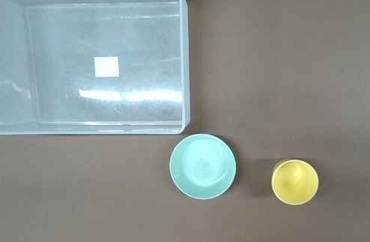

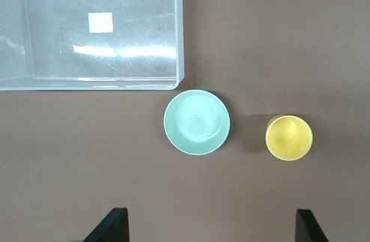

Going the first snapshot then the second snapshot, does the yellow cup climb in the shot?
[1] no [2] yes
2
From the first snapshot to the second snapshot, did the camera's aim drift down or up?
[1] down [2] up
1
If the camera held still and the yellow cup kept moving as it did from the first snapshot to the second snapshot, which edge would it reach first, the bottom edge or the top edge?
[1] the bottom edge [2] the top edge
2
